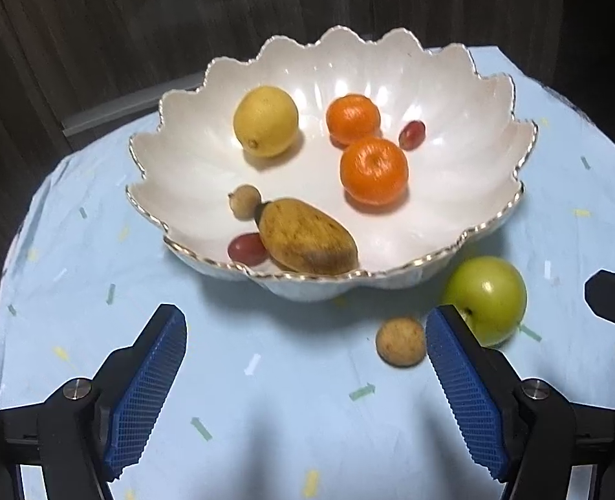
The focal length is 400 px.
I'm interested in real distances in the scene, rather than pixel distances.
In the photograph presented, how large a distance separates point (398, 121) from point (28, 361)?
35.7 cm

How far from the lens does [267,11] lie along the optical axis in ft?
1.764

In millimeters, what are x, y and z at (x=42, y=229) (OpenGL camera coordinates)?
(-249, 13, -315)

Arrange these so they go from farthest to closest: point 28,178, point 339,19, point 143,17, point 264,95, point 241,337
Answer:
1. point 28,178
2. point 339,19
3. point 143,17
4. point 264,95
5. point 241,337

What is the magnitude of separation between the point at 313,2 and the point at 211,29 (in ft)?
0.547

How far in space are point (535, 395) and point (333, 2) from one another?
0.632m

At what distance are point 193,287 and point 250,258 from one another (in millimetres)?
52

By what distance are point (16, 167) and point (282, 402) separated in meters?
0.748

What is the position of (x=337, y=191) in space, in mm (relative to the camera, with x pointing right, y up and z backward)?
(22, 43, -290)

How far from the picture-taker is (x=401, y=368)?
206 millimetres

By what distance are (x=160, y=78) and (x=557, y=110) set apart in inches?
22.78

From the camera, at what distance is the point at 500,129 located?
0.814 ft

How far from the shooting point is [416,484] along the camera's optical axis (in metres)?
0.164

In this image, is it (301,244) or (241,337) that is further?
(241,337)

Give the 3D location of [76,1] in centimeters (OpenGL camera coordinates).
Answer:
(-35.7, 36.8, -44.4)

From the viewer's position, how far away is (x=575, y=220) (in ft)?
0.785

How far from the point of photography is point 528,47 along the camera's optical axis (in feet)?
2.134

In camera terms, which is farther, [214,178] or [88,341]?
[214,178]

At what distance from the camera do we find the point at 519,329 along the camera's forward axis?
20.5cm

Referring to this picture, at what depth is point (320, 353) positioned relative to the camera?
0.721ft

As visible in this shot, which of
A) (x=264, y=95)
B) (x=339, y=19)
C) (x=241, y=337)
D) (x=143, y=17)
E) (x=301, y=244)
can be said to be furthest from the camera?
(x=339, y=19)

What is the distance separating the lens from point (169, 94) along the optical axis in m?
0.303

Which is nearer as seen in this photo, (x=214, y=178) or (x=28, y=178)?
(x=214, y=178)
